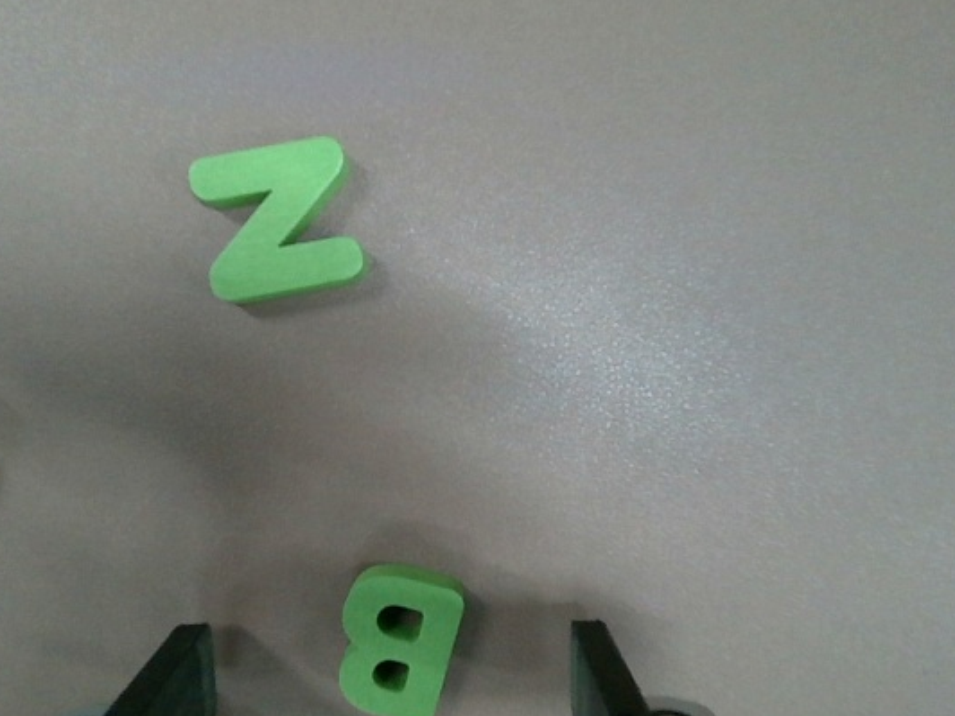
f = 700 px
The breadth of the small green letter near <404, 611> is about 2.3 centimeters.
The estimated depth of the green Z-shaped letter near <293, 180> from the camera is 13.8 centimeters.
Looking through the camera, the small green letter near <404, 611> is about 15.1 centimeters away.
